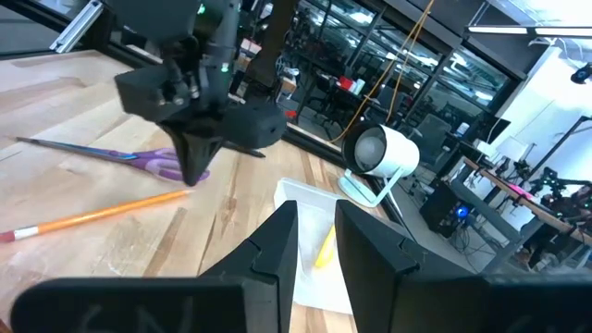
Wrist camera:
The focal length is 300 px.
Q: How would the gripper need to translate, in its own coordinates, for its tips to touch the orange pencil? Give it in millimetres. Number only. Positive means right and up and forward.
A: [-226, -77, +106]
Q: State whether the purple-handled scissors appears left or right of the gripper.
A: left
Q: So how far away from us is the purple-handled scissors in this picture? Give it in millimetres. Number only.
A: 394
